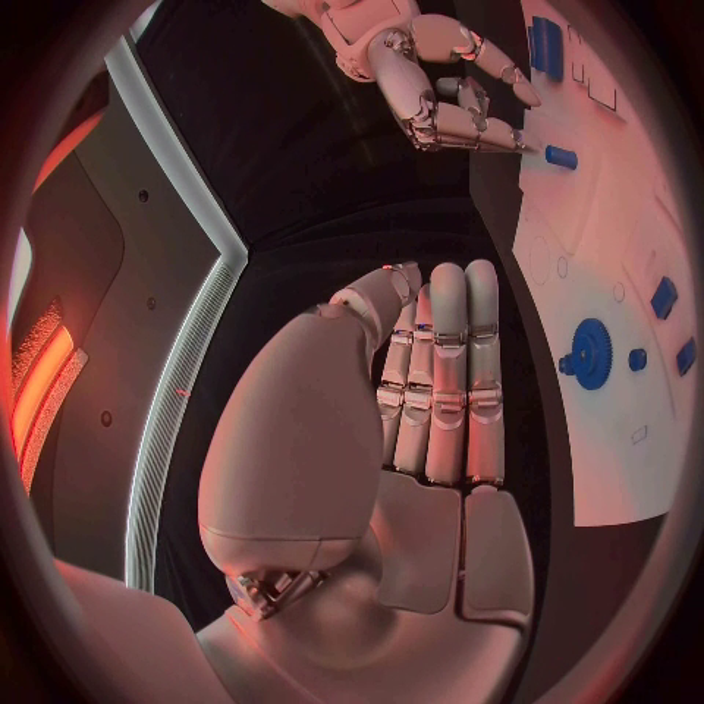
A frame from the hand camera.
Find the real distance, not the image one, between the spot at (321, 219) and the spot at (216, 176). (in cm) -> 142 centimeters
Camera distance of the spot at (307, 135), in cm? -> 104 centimeters
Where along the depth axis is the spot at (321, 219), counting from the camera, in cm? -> 151 centimeters
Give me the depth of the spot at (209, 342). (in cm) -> 175 centimeters
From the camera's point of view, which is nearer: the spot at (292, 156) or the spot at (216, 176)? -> The spot at (292, 156)
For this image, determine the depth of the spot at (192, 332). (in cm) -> 160 centimeters
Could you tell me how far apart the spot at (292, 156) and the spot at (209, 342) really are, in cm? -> 161 centimeters
